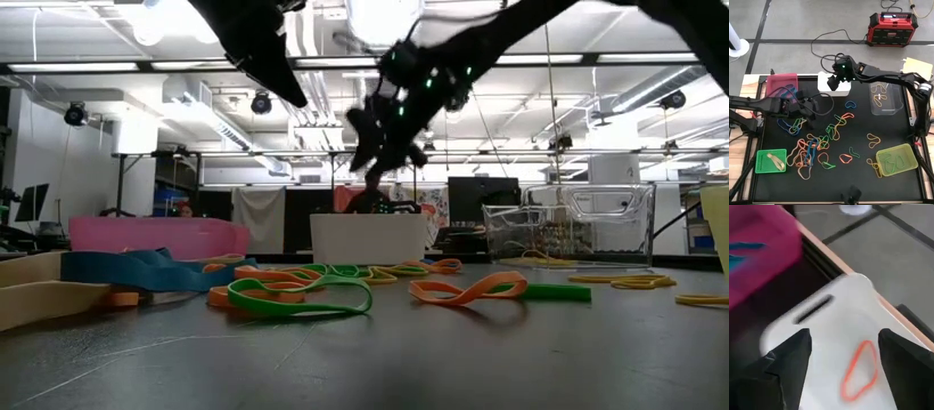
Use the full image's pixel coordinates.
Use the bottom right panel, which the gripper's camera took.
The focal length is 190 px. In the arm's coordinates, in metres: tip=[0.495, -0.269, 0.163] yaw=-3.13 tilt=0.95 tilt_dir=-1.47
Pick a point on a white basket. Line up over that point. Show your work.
White basket: pixel (820, 327)
Where the gripper would land: (852, 384)
Offset right in the image ≈ -0.037 m
Offset up in the image ≈ 0.067 m
Image right, in the arm's axes = (cos(yaw), sin(yaw)) = (cos(-3.13), sin(-3.13)) = (-1.000, -0.012)
Image up, in the arm's axes = (-sin(yaw), cos(yaw)) = (0.012, -1.000)
Move = offset right · image right + offset up · image up = -0.037 · (-1.000, -0.012) + 0.067 · (0.012, -1.000) = (0.038, -0.067) m
New position = tip + move = (0.495, -0.269) + (0.038, -0.067) = (0.533, -0.336) m
Distance to move = √(0.038² + (-0.067)²) = 0.077 m
Already lined up (within 0.02 m)? 0.077 ≥ 0.02, so no
